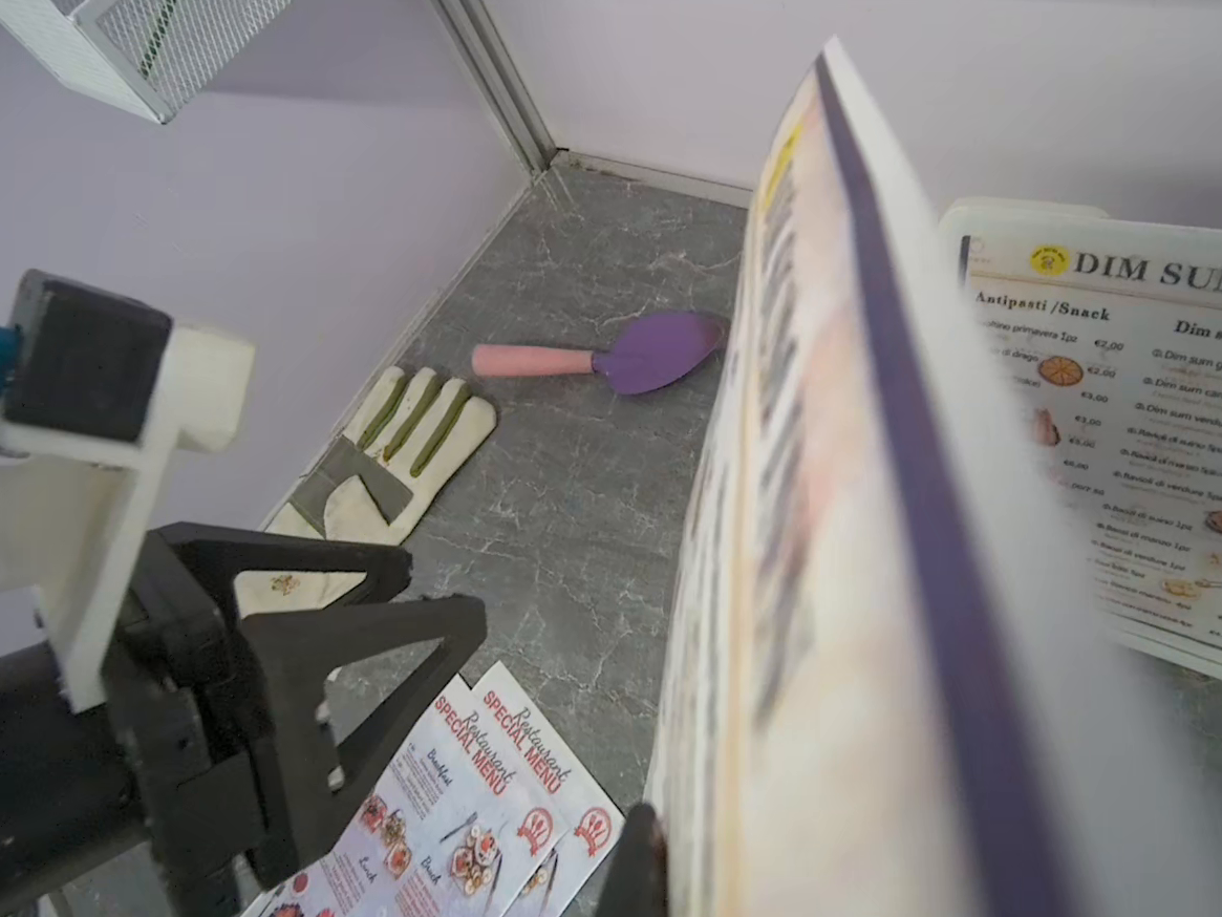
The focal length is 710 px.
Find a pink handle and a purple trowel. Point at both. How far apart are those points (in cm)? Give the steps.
Pink handle: pixel (495, 358), depth ≈ 58.8 cm
Purple trowel: pixel (663, 345), depth ≈ 56.4 cm
Difference across the image ≈ 14.0 cm
Depth difference = 58.8 − 56.4 = 2.4 cm
Straight-line distance = √(difference across the image² + depth difference²) = √(14.0² + 2.4²) = 14.2 cm
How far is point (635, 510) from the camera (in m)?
0.506
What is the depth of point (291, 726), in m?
0.174
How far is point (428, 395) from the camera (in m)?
0.624
